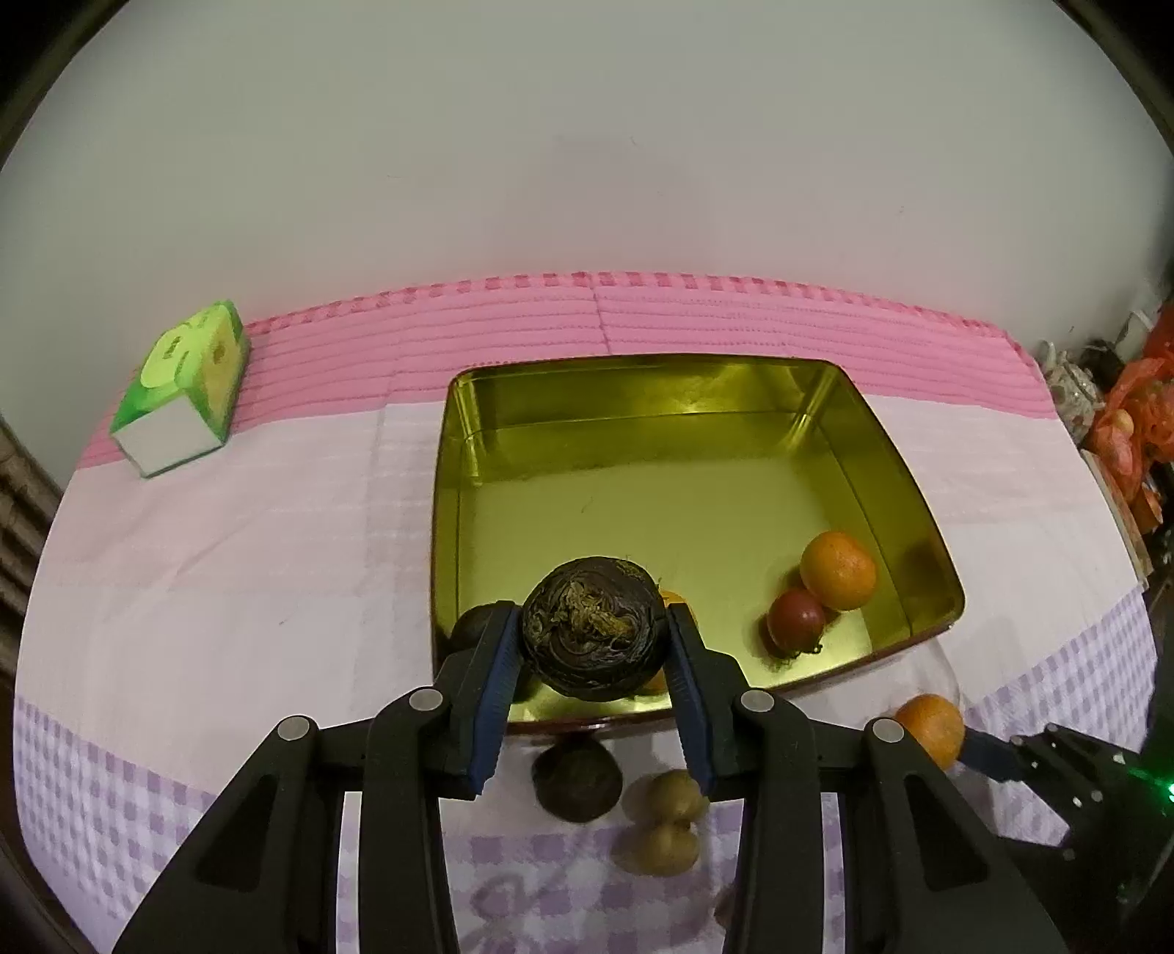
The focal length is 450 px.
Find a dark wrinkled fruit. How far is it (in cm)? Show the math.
Pixel: (593, 621)
Endpoints: (522, 629), (668, 629)
Apparent span = 668 − 522 = 146 px
Real span ≈ 3.7 cm
Distance from the camera = focal length × real span ÷ apparent span = 450 × 3.7 ÷ 146 = 11.4 cm
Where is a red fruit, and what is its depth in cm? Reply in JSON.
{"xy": [797, 621], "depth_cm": 17.7}
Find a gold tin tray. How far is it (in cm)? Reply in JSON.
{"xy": [703, 468], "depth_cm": 25.4}
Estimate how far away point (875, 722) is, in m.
0.065
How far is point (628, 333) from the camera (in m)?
0.327
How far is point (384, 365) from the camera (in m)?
0.299
